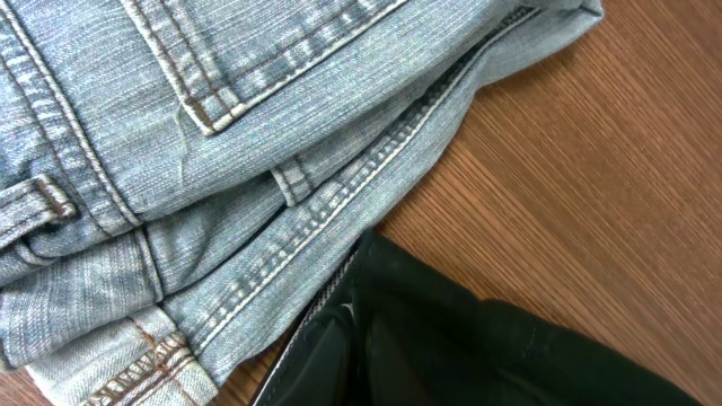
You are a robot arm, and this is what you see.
Operator: For this image, determine the depth of the spot at [183, 97]. No need to be exact. Write numbers in words.
Robot: one hundred three millimetres
Operator: Tell me the distance from the viewpoint to the spot at [266, 151]. No need to be exact. Write numbers in words.
Robot: one hundred eight millimetres
Operator: Q: distance between the spot at [692, 128] and the spot at [266, 151]? No need to be exact. Write numbers in words.
Robot: two hundred twenty-three millimetres
